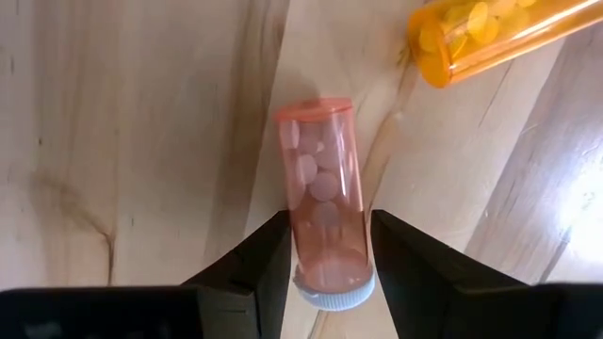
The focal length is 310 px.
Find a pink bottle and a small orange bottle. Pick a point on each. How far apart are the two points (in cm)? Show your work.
Pink bottle: at (334, 279), depth ≈ 9.6 cm
Small orange bottle: at (467, 33), depth ≈ 8.3 cm
Gap in the image plane ≈ 8.0 cm
Depth gap = 9.6 − 8.3 = 1.3 cm
Straight-line distance = √(gap in the image plane² + depth gap²) = √(8.0² + 1.3²) = 8.1 cm
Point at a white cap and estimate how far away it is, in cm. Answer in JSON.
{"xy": [327, 301], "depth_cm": 9.6}
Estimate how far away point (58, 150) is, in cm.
9.5
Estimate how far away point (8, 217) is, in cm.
10.1
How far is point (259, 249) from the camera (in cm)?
7.4
